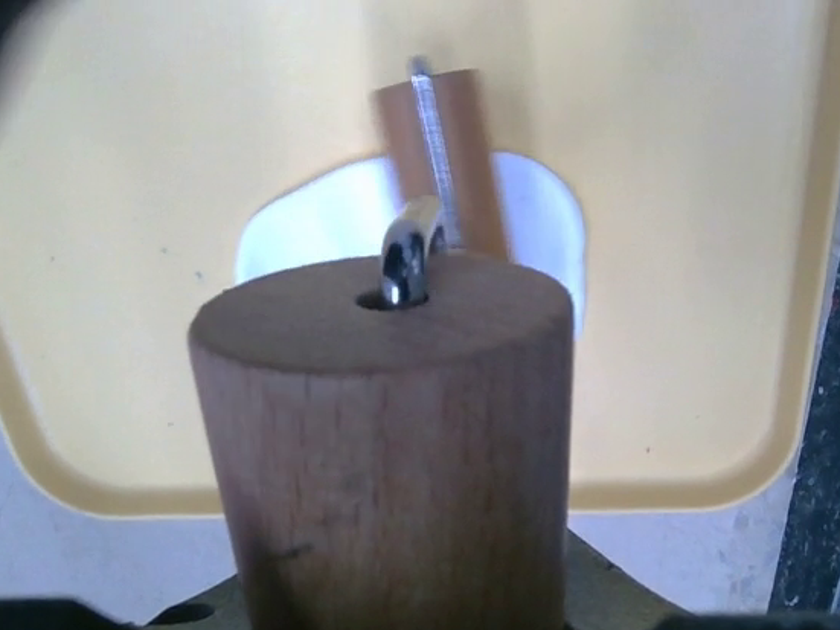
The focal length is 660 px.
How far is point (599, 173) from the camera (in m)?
0.22
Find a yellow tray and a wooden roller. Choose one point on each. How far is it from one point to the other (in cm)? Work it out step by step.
Yellow tray: pixel (174, 107), depth: about 21.4 cm
Wooden roller: pixel (389, 412), depth: about 5.7 cm
Gap across the image: about 13.0 cm
Depth gap = 21.4 - 5.7 = 15.7 cm
Total distance = sqrt(gap across the image^2 + depth gap^2) = sqrt(13.0^2 + 15.7^2) = 20.4 cm
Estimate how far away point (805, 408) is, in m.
0.24
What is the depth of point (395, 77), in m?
0.21
